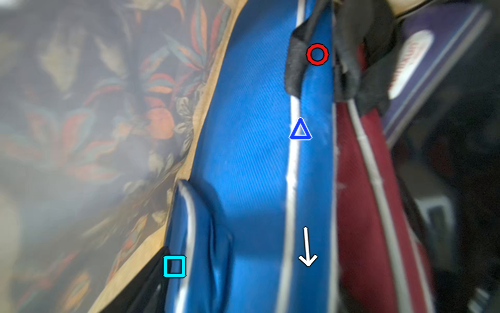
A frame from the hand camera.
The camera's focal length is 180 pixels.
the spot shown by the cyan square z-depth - 88 mm
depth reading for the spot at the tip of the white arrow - 66 mm
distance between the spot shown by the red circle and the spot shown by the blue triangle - 34 mm
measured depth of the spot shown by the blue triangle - 79 mm
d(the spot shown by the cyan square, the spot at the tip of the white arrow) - 64 mm
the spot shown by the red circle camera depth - 82 mm
